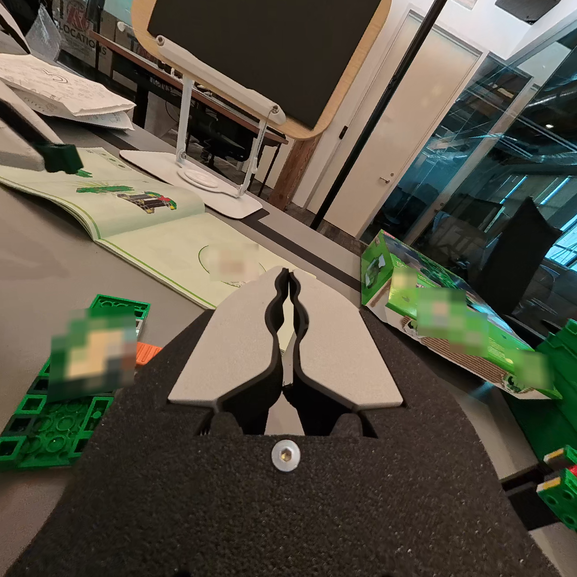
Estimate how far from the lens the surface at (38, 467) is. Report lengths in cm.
~9.7cm
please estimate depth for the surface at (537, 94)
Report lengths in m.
~2.918m
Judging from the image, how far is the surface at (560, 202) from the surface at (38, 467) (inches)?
~282.9in
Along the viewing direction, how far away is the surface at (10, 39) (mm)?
~550mm
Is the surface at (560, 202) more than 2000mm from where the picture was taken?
Yes
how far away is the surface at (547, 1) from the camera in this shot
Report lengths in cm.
~215.9cm
